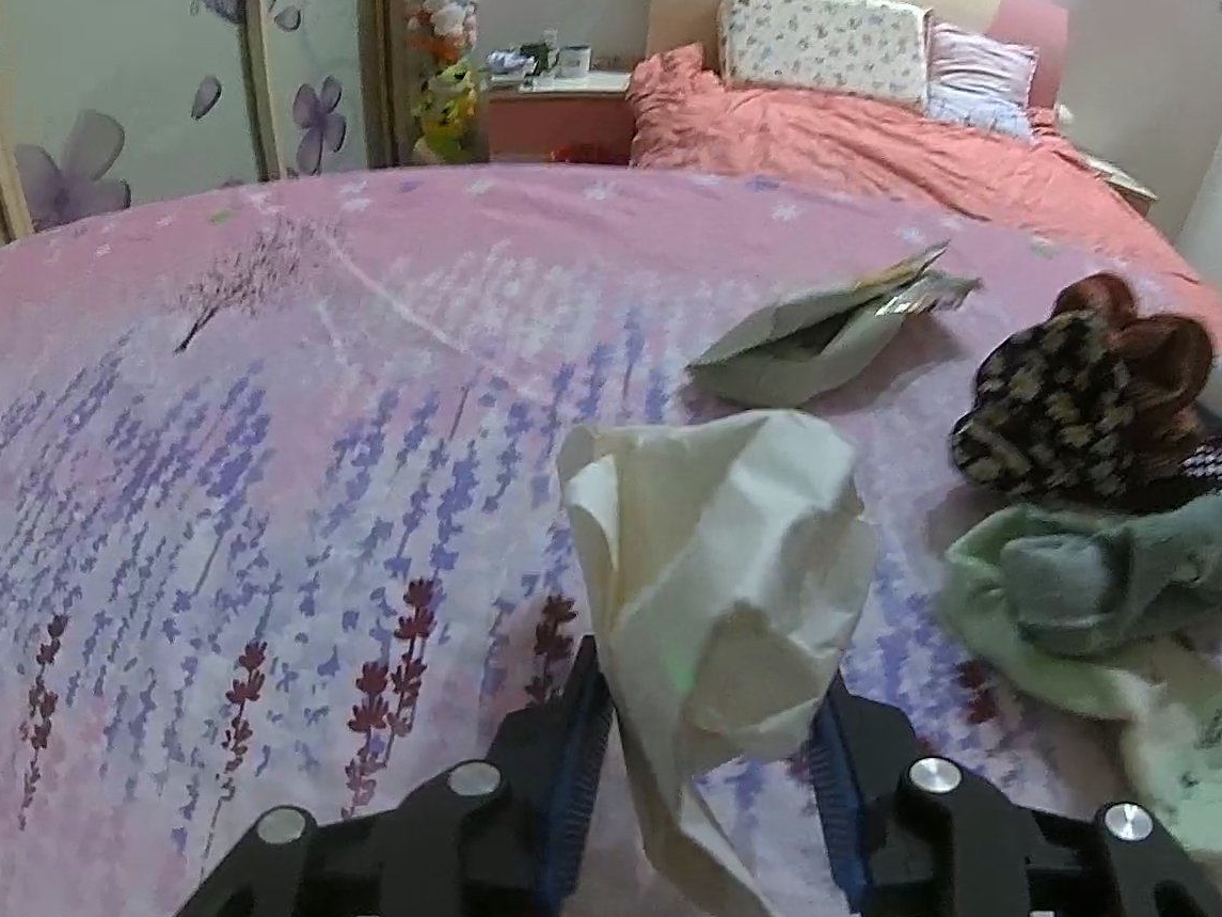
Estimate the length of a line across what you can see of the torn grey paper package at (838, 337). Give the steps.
Actual size ~ 3.5 cm
Opposite edges: (816, 289), (855, 375)
Apparent size = sqrt((855 - 816)**2 + (375 - 289)**2) = 94 px
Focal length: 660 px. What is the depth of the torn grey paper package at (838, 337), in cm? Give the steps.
Distance from the camera = focal length * actual size / apparent size = 660 * 3.5 / 94 = 24.6 cm
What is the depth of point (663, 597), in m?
0.09
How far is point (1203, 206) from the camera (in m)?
2.19
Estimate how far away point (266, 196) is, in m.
0.34
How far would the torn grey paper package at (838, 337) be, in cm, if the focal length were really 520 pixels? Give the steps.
Distance from the camera = focal length * actual size / apparent size = 520 * 3.5 / 94 = 19.4 cm
